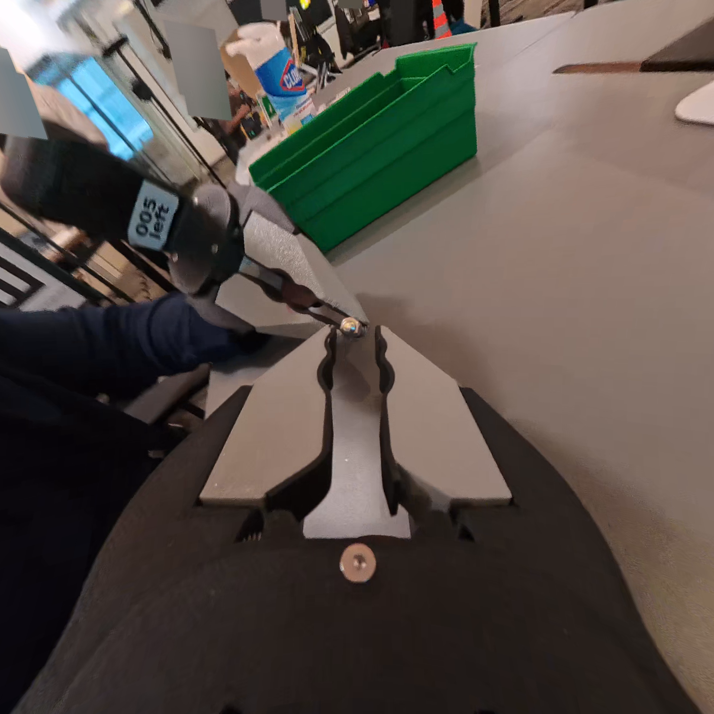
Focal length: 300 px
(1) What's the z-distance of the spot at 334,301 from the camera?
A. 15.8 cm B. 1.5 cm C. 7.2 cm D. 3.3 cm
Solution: A.
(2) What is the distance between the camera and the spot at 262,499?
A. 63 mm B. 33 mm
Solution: A.
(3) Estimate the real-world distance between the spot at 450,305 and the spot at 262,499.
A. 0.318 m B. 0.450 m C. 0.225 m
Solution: C.
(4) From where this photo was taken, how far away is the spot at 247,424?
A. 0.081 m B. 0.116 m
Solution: A.
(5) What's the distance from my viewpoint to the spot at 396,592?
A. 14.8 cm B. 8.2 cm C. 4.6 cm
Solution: C.
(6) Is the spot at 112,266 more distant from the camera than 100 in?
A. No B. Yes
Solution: B.
